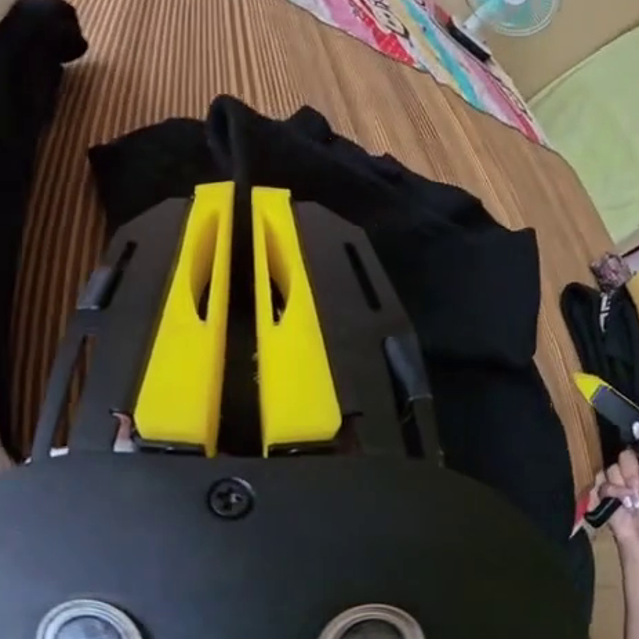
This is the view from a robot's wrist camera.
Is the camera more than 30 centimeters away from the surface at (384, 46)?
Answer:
Yep.
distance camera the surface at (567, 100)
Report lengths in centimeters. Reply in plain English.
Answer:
The surface at (567, 100) is at a depth of 172.3 centimeters.
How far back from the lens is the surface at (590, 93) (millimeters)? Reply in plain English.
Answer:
The estimated depth of the surface at (590, 93) from the camera is 1630 millimeters.
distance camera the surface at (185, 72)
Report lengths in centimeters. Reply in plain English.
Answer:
From where the picture was taken, the surface at (185, 72) is about 30.7 centimeters away.
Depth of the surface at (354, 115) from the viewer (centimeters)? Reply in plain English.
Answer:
The estimated depth of the surface at (354, 115) from the camera is 46.3 centimeters.
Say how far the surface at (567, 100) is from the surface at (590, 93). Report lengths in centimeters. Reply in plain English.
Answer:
The actual distance between the surface at (567, 100) and the surface at (590, 93) is close to 13.7 centimeters.
